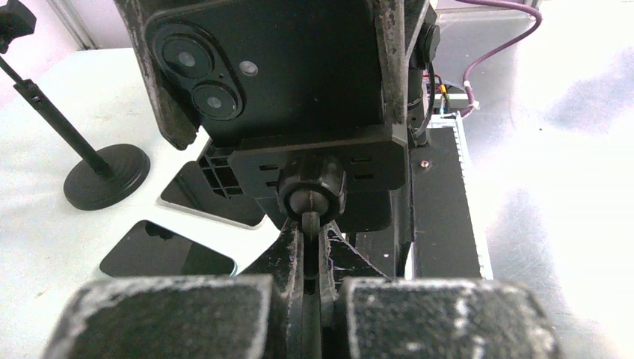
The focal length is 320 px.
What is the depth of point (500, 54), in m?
0.524
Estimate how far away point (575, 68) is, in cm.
47.6
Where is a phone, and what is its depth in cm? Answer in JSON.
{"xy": [269, 65], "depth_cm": 10.0}
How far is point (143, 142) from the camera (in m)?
0.497
